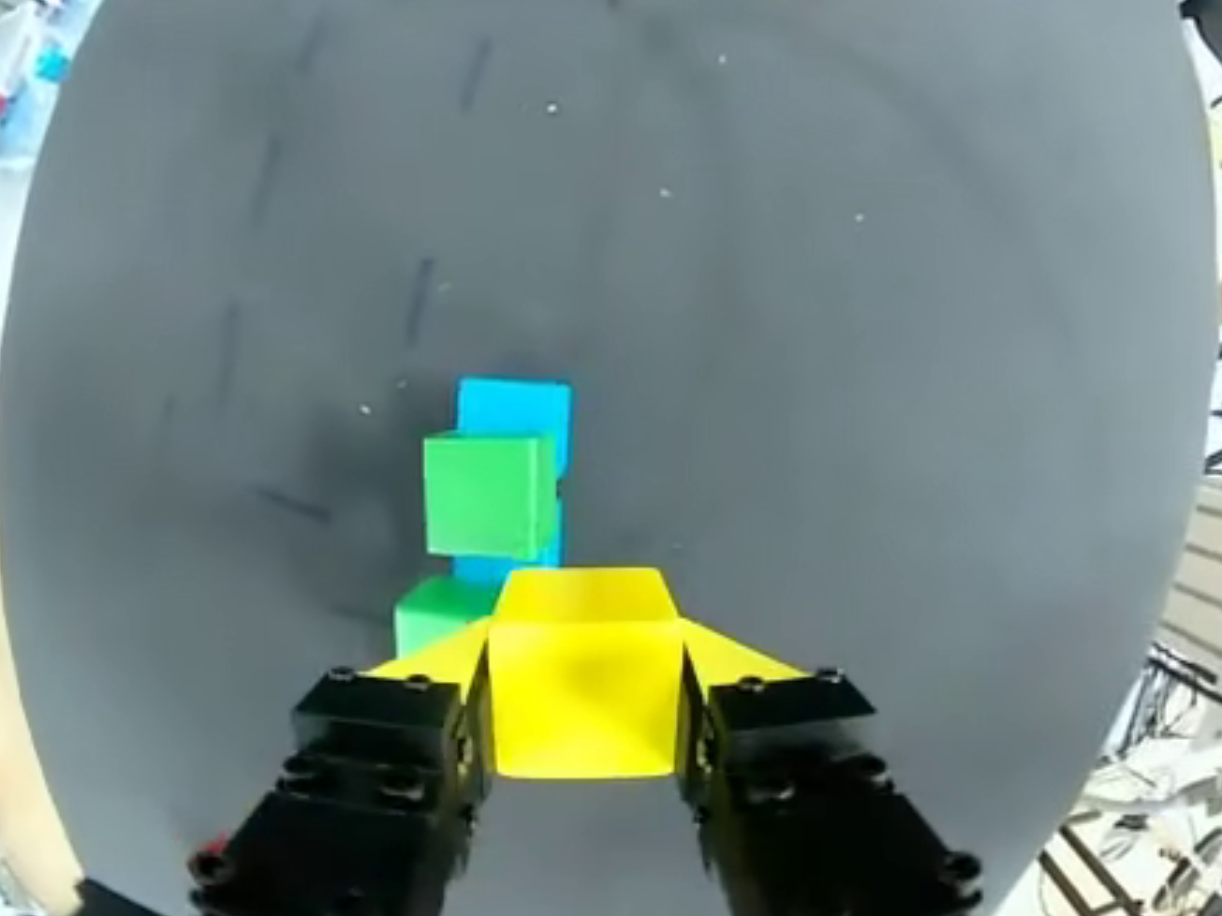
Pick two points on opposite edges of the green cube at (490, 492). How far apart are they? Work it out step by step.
True size: about 3.0 cm
Edges: (490, 436), (490, 554)
Apparent size = 554 - 436 = 118 px
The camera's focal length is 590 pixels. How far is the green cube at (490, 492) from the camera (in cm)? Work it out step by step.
Distance = focal length * true size / apparent size = 590 * 3.0 / 118 = 15.0 cm
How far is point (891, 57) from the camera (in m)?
0.186
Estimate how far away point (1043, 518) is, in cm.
18.7
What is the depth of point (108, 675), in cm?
23.0
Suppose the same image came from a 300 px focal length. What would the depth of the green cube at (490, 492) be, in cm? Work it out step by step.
Distance = focal length * true size / apparent size = 300 * 3.0 / 118 = 7.6 cm
